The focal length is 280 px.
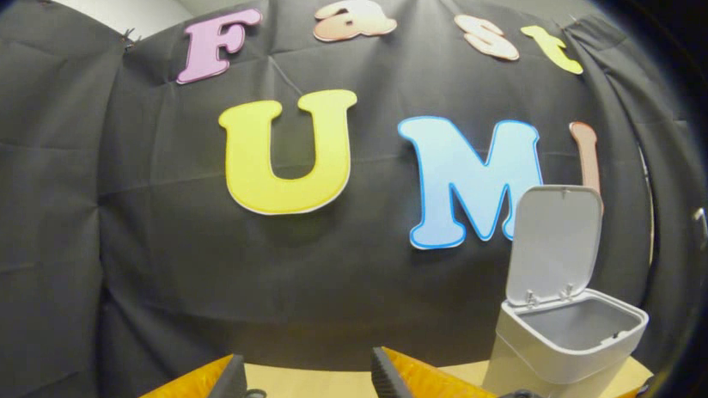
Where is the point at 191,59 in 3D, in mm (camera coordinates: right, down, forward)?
(-516, -577, 719)

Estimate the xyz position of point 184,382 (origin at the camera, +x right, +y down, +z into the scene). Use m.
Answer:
(-0.072, 0.092, 0.079)

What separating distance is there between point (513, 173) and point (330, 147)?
457 mm

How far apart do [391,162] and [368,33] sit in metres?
0.509

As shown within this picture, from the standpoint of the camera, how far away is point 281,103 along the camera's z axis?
676 mm

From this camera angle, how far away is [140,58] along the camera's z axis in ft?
2.270

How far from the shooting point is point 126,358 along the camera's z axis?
51.7cm

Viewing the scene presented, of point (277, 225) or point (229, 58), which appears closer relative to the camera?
point (277, 225)

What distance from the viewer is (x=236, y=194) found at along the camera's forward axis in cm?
61.8

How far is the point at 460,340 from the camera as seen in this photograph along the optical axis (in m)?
0.560

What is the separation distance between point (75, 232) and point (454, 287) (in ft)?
3.396

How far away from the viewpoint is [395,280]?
584mm

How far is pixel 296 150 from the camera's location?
2.123 feet

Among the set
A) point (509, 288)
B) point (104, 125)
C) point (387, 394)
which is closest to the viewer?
point (387, 394)

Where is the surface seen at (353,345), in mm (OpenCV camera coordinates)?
(13, 387, 567)

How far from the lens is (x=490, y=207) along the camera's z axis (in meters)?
0.594

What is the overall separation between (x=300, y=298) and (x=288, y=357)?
19.2 cm

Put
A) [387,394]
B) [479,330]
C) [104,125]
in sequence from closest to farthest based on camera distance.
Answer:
[387,394] → [479,330] → [104,125]

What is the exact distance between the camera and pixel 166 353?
1.851 ft

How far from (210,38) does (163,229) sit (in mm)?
777

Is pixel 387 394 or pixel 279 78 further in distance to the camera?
pixel 279 78

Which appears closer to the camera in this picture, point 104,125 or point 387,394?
point 387,394

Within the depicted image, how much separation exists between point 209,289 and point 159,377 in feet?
1.549
